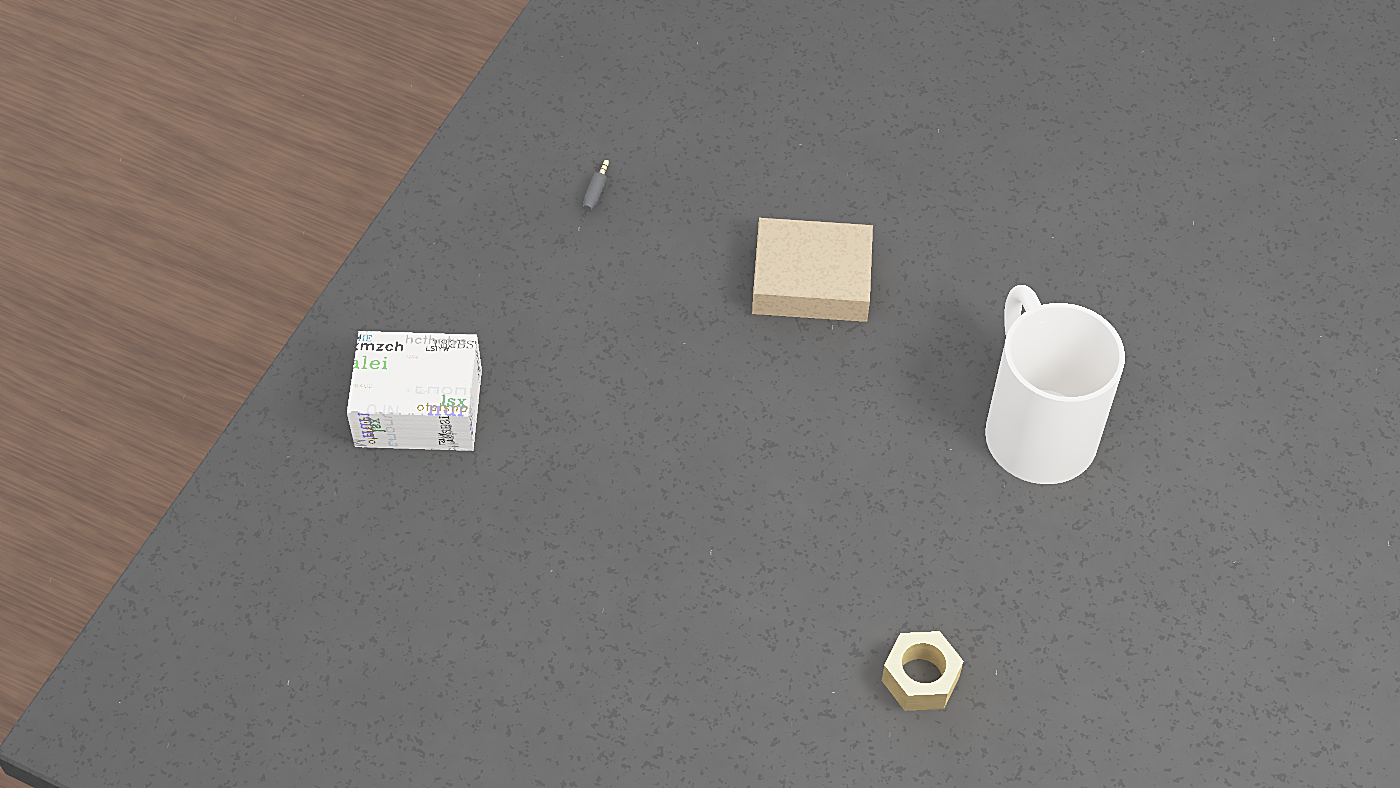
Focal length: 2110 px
The distance from the camera to the plug at <595, 188> is 138 cm.
In this image, the depth of the nut at <928, 651> is roughly 119 cm.
In this image, the depth of the box at <415, 390> is roughly 125 cm.
Looking at the spot at pixel <132, 425> and the spot at pixel <978, 724>, the one further back is the spot at pixel <132, 425>.
